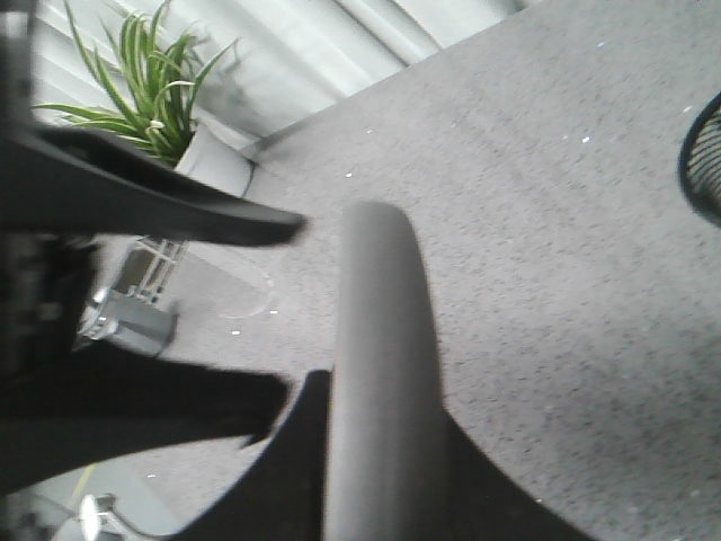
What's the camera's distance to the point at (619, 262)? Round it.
0.36 m

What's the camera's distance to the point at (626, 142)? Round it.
0.41 m

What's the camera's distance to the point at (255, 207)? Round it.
0.16 m

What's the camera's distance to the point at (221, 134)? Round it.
1.18 m

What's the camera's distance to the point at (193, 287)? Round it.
1.00 m

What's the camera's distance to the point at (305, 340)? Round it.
0.61 m

